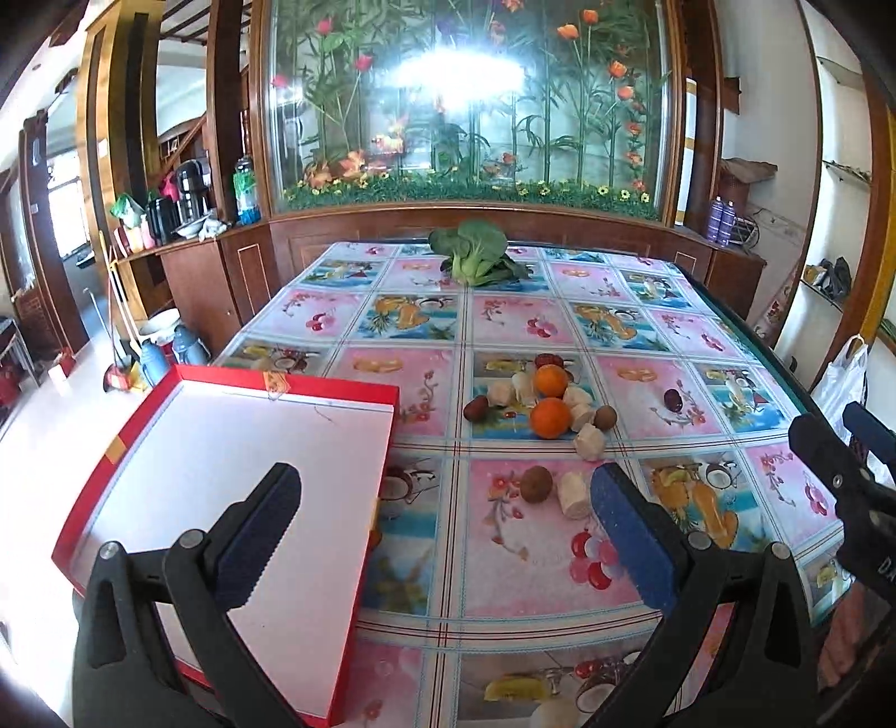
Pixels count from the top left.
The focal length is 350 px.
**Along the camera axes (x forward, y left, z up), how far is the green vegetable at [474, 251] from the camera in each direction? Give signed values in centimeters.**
[49.4, -4.5, 17.5]

